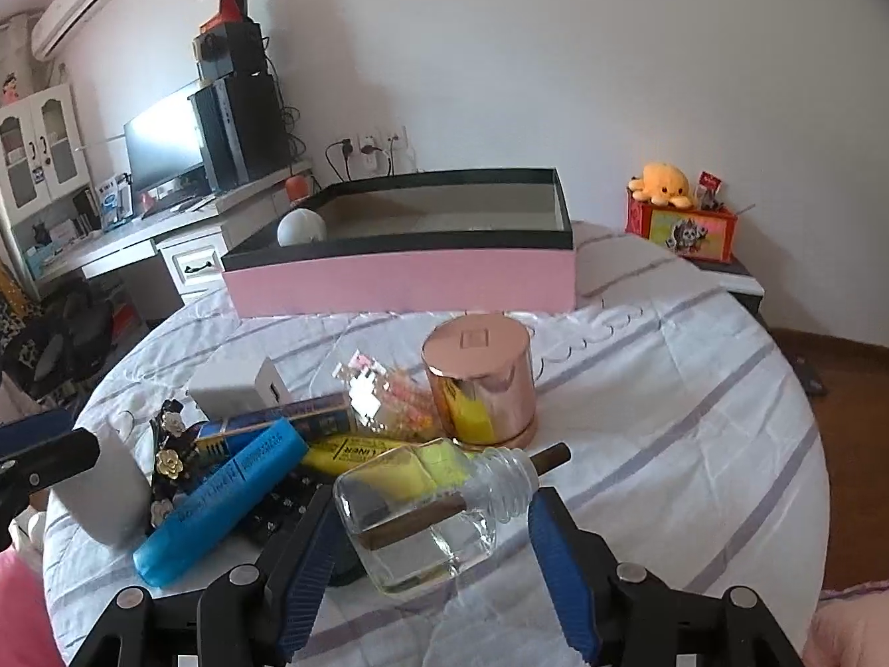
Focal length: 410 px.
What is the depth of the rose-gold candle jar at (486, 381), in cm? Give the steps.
Physical size: about 4.1 cm
Edge pixels: (431, 386), (533, 377)
Size in the image = sqrt((533 - 431)^2 + (386 - 377)^2) = 102 px
Depth = focal length * physical size / size in the image = 410 * 4.1 / 102 = 16.5 cm
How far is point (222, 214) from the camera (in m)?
0.923
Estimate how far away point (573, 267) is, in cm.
24.0
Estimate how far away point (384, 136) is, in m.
1.160
